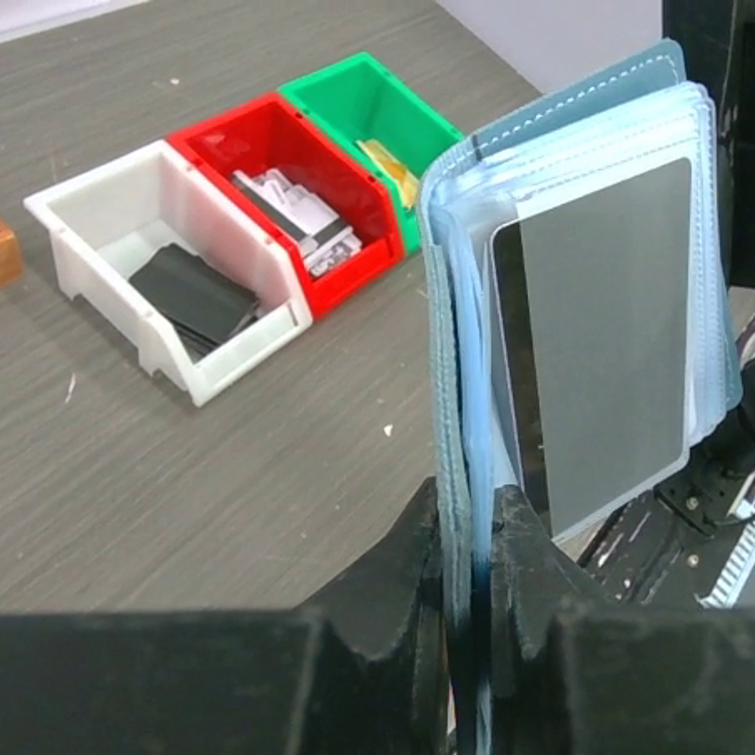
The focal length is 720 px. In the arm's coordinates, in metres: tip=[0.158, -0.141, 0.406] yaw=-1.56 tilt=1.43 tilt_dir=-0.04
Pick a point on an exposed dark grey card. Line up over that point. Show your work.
Exposed dark grey card: at (593, 258)
Where the gripper would land: (262, 732)
Offset right in the picture ≈ 0.016 m
Offset up in the picture ≈ 0.042 m
Picture right, in the arm's axes = (cos(yaw), sin(yaw)) = (cos(-1.56), sin(-1.56)) = (0.011, -1.000)
Picture up, in the arm's axes = (-sin(yaw), cos(yaw)) = (1.000, 0.011)
Move = offset right · picture right + offset up · picture up = 0.016 · (0.011, -1.000) + 0.042 · (1.000, 0.011) = (0.042, -0.016) m
New position = tip + move = (0.158, -0.141) + (0.042, -0.016) = (0.200, -0.157) m
Length of the move = √(0.042² + (-0.016)²) = 0.045 m
Lined up to begin with (within 0.02 m)? 0.045 ≥ 0.02, so no
